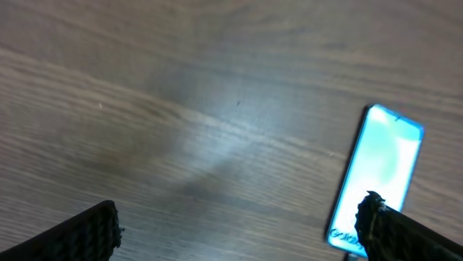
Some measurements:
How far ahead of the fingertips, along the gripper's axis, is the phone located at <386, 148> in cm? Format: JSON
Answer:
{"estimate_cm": 15.2}
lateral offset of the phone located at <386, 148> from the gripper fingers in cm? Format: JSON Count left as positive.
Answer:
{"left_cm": -17.1}
